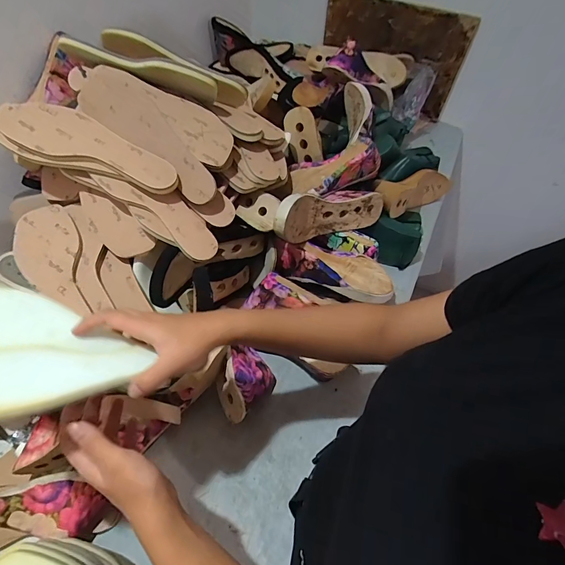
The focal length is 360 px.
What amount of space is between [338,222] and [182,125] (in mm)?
302

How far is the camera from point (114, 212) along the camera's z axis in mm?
549

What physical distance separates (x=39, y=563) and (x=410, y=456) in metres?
0.398

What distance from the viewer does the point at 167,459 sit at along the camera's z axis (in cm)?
52.5

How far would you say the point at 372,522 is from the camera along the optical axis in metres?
0.408

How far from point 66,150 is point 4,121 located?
0.096m

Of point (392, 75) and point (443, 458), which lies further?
point (392, 75)

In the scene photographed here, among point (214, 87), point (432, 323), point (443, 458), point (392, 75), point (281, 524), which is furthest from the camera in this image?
point (392, 75)

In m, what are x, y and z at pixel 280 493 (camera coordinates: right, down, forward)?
(-0.003, 0.305, 0.513)

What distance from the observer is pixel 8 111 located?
1.685 ft

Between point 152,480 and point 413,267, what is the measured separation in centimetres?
61.5

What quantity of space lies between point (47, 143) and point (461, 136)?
1.043 meters

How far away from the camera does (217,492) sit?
0.513 metres

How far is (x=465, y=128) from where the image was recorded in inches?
40.54

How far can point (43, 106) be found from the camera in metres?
0.517

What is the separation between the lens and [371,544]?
394 mm

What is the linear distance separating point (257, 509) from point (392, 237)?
0.509 meters

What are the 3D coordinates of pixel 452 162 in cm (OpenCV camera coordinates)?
(52.7, -37.3, 110.1)

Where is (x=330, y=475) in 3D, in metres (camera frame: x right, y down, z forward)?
(0.060, 0.238, 0.439)

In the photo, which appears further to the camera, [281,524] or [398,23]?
[398,23]

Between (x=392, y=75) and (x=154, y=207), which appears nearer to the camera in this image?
(x=154, y=207)

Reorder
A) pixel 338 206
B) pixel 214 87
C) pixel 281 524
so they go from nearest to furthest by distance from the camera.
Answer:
1. pixel 281 524
2. pixel 214 87
3. pixel 338 206

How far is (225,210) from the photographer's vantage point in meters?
0.570
